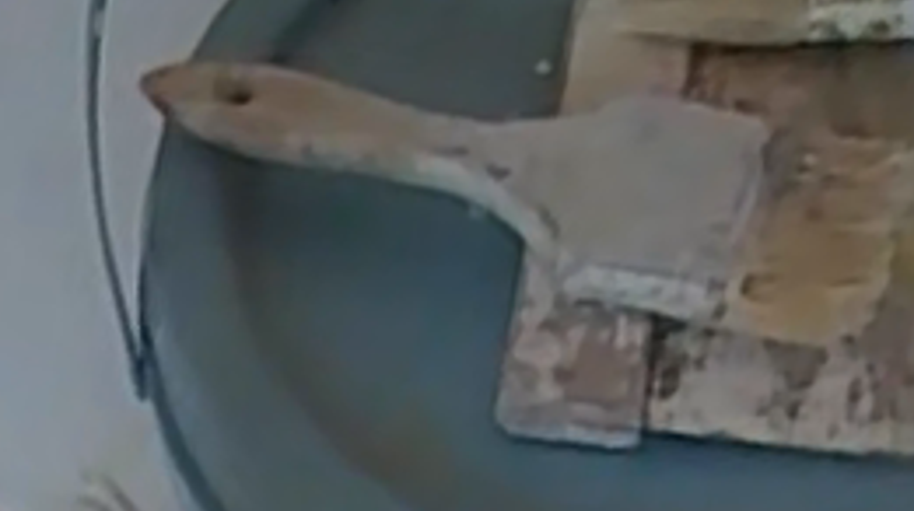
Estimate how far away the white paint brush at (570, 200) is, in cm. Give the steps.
Edges: (141, 89), (891, 235)
Real size across the view ≈ 18.2 cm
Size in the image = sqrt((891 - 141)^2 + (235 - 89)^2) = 764 px
Focal length ≈ 2100 px
Depth = focal length * real size / size in the image = 2100 * 18.2 / 764 = 50.0 cm
